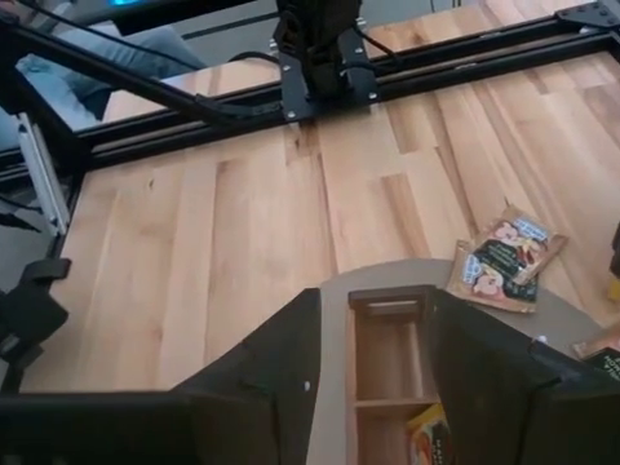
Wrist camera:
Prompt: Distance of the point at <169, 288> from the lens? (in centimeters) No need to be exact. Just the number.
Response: 46

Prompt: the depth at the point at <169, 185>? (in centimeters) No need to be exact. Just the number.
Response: 55

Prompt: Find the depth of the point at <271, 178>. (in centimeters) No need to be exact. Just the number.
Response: 52

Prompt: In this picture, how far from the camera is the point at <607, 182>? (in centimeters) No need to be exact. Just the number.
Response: 40

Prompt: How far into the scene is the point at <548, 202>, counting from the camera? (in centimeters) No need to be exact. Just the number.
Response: 41

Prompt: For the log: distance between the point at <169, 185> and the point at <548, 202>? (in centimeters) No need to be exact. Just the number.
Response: 45

